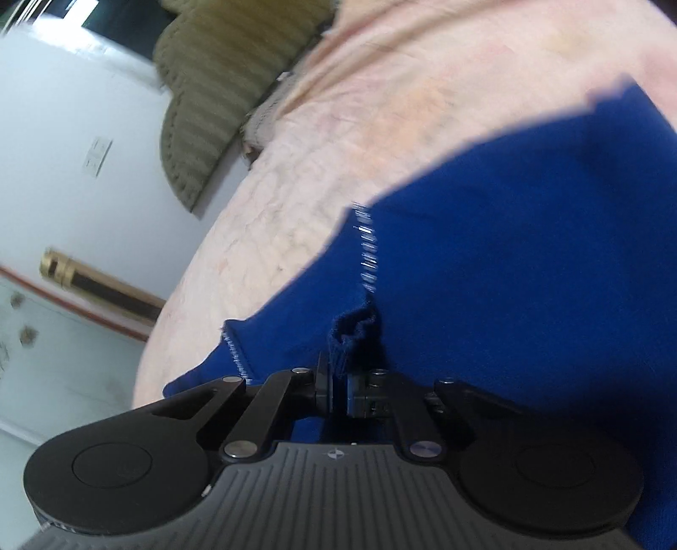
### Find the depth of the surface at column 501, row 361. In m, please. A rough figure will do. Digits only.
0.10

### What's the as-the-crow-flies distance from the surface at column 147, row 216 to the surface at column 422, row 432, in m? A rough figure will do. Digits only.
1.44

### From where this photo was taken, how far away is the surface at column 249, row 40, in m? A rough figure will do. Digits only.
0.95

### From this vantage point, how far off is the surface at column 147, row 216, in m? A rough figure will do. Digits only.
1.18

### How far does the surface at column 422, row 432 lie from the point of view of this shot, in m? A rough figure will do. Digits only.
0.06

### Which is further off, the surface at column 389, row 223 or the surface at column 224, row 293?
surface at column 224, row 293

